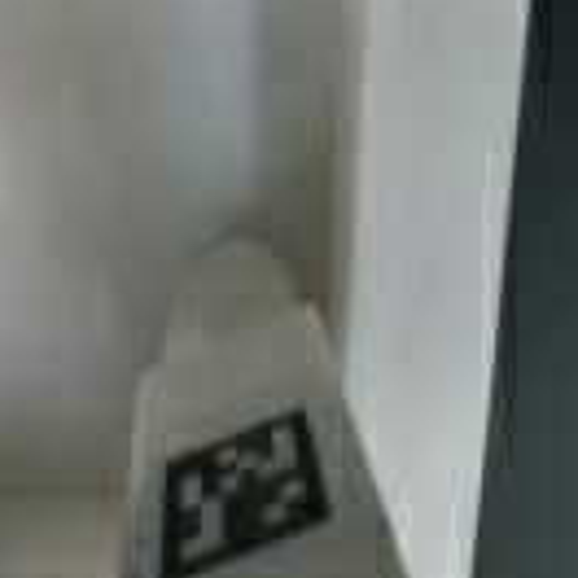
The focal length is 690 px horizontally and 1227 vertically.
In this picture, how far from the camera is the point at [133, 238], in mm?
149 mm
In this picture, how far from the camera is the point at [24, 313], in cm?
14.9 cm
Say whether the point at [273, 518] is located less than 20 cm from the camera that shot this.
yes
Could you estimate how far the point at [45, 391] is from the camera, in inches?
6.0 in
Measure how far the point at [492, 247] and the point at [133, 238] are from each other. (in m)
0.074 m
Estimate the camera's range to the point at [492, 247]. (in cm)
12.9 cm
